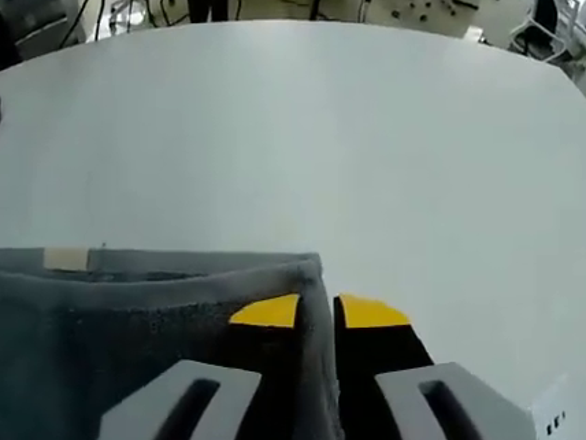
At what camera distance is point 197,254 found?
16.1cm

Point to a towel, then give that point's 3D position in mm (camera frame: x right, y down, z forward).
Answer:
(106,355), at (-103, 81, 123)

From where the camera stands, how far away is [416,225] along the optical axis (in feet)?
0.61

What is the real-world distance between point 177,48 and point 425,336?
0.33m

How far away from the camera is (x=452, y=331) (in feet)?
0.51

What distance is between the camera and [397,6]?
6.582 ft

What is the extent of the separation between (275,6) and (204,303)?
2.28m

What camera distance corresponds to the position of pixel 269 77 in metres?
0.24

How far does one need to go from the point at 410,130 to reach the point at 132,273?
236mm

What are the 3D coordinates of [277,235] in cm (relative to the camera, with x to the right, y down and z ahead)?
(-0.9, 0.9, 17.3)

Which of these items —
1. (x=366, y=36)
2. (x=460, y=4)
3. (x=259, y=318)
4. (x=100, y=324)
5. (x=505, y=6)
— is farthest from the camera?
(x=460, y=4)

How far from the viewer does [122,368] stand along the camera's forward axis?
0.12 meters

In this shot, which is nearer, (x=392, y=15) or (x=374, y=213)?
(x=374, y=213)

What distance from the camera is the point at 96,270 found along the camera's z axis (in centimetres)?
14.6

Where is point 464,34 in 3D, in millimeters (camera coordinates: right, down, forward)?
(1659, -1709, 1982)

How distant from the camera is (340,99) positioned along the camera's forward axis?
232 millimetres

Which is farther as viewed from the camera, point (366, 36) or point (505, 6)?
point (505, 6)

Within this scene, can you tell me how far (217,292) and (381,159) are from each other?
14.8 cm
